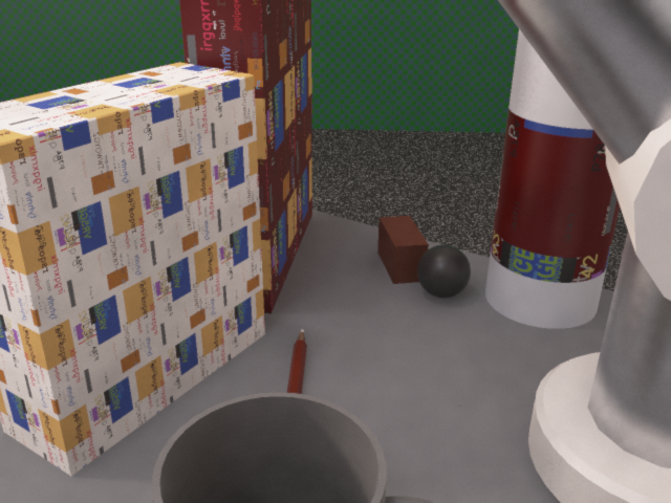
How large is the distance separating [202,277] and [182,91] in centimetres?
11.5

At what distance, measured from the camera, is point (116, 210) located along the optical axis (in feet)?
1.15

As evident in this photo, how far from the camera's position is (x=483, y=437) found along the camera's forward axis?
0.41 meters

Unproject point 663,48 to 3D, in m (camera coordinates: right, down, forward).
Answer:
(0.123, -0.076, 0.254)

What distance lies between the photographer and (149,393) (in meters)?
0.41

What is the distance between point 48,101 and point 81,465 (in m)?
0.20

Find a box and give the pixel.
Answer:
(124,252)

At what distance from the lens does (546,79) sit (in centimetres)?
44.0

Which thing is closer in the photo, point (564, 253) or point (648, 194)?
point (648, 194)

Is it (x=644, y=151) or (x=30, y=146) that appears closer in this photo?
(x=644, y=151)

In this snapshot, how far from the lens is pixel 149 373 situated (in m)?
0.40

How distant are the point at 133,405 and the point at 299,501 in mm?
125

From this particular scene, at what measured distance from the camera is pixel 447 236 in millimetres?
2111

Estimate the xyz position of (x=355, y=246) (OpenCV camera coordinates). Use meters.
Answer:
(0.019, -0.004, 0.632)

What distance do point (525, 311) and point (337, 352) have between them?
149mm

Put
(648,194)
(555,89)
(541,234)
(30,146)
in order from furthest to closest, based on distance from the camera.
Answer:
(541,234)
(555,89)
(30,146)
(648,194)

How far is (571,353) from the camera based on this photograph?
48.3 centimetres

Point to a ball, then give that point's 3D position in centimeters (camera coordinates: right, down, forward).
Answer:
[444,270], at (8.4, 1.5, 52.5)

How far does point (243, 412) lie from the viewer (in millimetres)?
307

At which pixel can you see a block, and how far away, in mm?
(401,247), 555 mm
